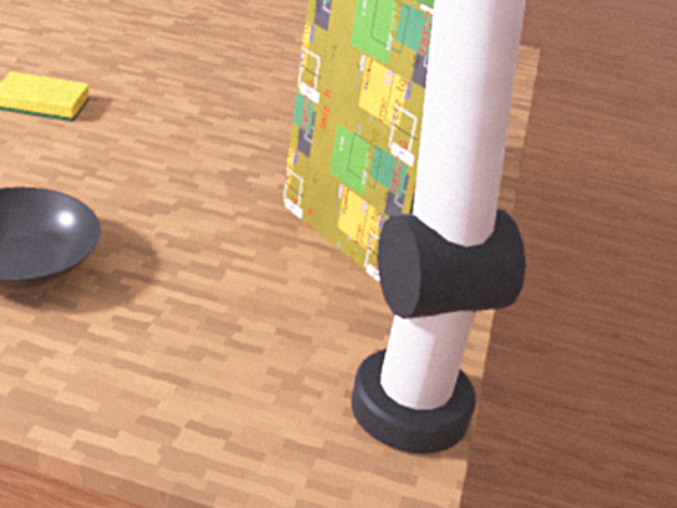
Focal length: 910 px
Of the sponge at (40,96) and the bowl at (15,236), the one nearer the lens is the bowl.
Between the spot at pixel (451,385) and the spot at pixel (0,221), the greater distance from the camera belongs to the spot at pixel (0,221).
The distance between the lens and the box at (359,99) is 0.938 metres.
The distance of the sponge at (40,96) from the bowl at (15,236) is about 0.299 metres.
Comparing the spot at pixel (495,398) with the spot at pixel (189,365), the nearer to the camera is the spot at pixel (189,365).
From where the picture was taken, the spot at pixel (77,78) is about 1.300 metres away.
In this image, the depth of the spot at pixel (459,348) is roughly 0.765 metres.
The estimated depth of the spot at pixel (340,317) from the camera is 0.938 metres.
